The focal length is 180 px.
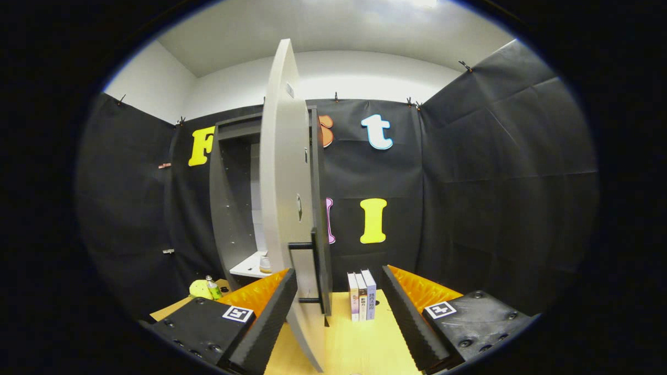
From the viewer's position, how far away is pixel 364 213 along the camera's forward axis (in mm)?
1012

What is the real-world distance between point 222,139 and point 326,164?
60.1 centimetres

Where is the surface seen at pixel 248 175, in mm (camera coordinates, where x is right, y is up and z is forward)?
(-396, 69, 777)

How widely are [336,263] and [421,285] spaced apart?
39.28 inches

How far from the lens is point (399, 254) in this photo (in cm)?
100.4

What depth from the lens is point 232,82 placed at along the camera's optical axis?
1042 mm

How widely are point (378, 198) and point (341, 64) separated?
1.214 metres

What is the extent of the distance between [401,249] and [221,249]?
97.4 cm

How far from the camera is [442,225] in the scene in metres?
0.859

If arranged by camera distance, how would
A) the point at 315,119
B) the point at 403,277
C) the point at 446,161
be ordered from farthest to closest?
the point at 446,161
the point at 315,119
the point at 403,277

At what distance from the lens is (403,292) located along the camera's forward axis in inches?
3.52

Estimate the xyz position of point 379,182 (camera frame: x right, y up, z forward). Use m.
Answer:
(0.269, 0.032, 1.028)

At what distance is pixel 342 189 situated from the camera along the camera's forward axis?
101.5cm

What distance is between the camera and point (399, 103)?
1.084m

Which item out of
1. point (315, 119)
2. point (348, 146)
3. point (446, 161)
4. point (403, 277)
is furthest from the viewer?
point (348, 146)

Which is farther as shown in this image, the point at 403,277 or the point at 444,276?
the point at 444,276

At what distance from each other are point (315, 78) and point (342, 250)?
1.356 m

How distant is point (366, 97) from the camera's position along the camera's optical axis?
1.097 metres

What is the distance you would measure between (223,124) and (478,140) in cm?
106.3

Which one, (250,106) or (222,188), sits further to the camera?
(250,106)

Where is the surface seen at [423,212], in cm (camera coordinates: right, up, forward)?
(56.5, -17.7, 102.2)

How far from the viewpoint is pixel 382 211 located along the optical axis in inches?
40.07

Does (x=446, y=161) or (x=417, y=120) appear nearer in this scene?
(x=446, y=161)
